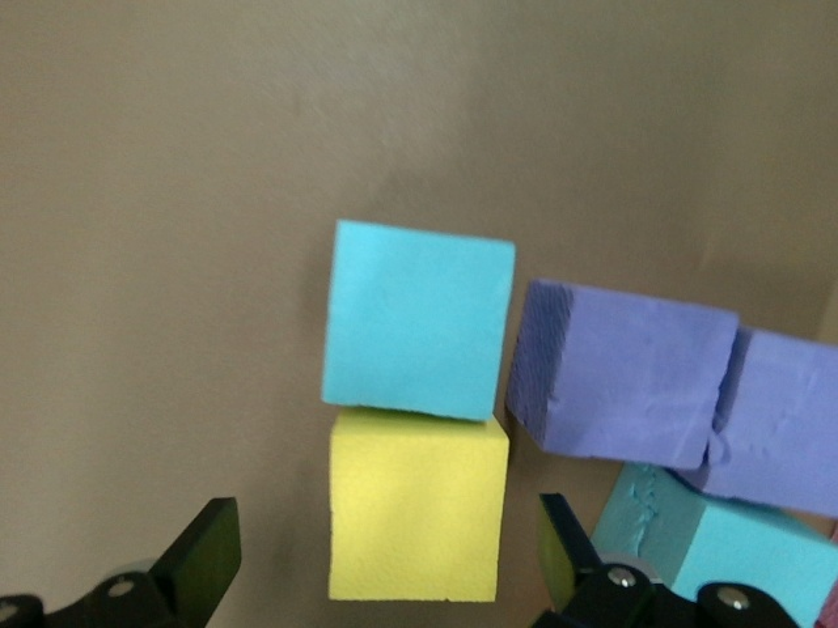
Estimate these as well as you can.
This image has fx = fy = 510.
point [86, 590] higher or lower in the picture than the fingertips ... lower
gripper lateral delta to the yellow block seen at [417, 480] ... 0.009 m to the right
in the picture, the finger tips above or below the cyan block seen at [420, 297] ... below
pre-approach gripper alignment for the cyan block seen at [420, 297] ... 0.011 m to the right, 0.065 m up
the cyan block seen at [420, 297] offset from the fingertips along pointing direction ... 0.008 m
